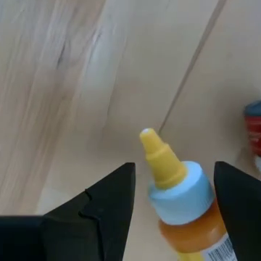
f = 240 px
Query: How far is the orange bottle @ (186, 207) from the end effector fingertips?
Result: Approximately 1.6 cm.
